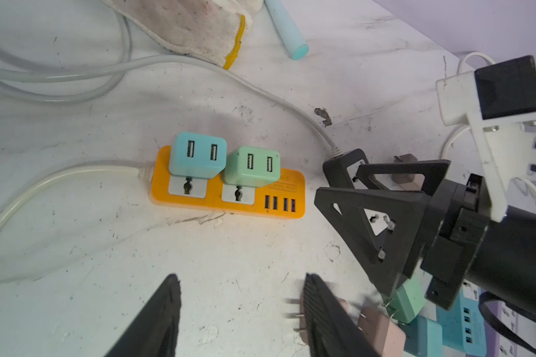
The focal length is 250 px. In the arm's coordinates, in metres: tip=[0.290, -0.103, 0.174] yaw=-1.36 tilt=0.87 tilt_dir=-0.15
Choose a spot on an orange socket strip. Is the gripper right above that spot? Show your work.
Orange socket strip: at (279, 193)
Going straight down, the gripper lands at: (179, 260)
Gap right in the image ≈ 0.094 m
Gap up in the image ≈ 0.060 m
Image right, in the arm's axes = (cos(yaw), sin(yaw)) = (cos(-1.36), sin(-1.36)) = (0.209, -0.978)
Image up, in the arm's axes = (-sin(yaw), cos(yaw)) = (0.978, 0.209)
Move = gap right × image right + gap up × image up = 0.094 × (0.209, -0.978) + 0.060 × (0.978, 0.209) = (0.078, -0.079) m
Goal = tip + move = (0.290, -0.103) + (0.078, -0.079) = (0.368, -0.182) m
Length of the move = √(0.078² + (-0.079)²) = 0.111 m
Lined up (within 0.02 m)? 0.111 ≥ 0.02, so no
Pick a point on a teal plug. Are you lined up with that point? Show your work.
Teal plug: at (199, 152)
Going straight down, the gripper lands at: (179, 260)
Gap right in the image ≈ -0.003 m
Gap up in the image ≈ 0.076 m
Image right, in the arm's axes = (cos(yaw), sin(yaw)) = (cos(-1.36), sin(-1.36)) = (0.209, -0.978)
Image up, in the arm's axes = (-sin(yaw), cos(yaw)) = (0.978, 0.209)
Move = gap right × image right + gap up × image up = -0.003 × (0.209, -0.978) + 0.076 × (0.978, 0.209) = (0.074, 0.019) m
Goal = tip + move = (0.290, -0.103) + (0.074, 0.019) = (0.364, -0.084) m
Length of the move = √(0.074² + 0.019²) = 0.076 m
Lined up (within 0.02 m)? 0.076 ≥ 0.02, so no
